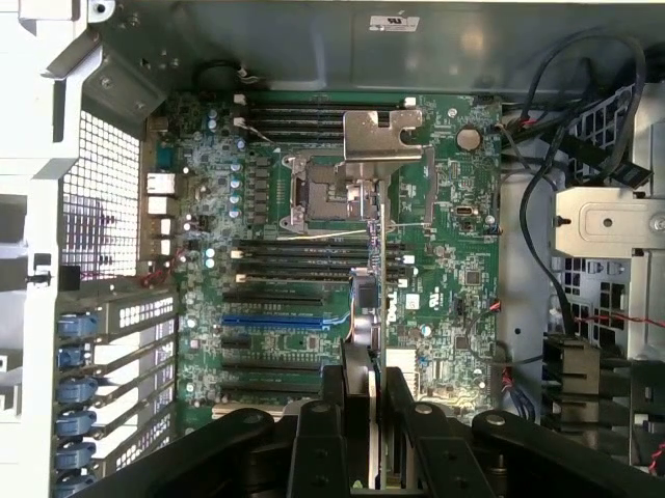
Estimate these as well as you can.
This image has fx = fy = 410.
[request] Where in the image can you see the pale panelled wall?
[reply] not found
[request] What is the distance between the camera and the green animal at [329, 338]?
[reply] green animal not visible
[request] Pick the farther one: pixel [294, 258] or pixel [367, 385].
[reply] pixel [294, 258]
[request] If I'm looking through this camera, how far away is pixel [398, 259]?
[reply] ~35.4 cm
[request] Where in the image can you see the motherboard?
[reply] [282, 354]
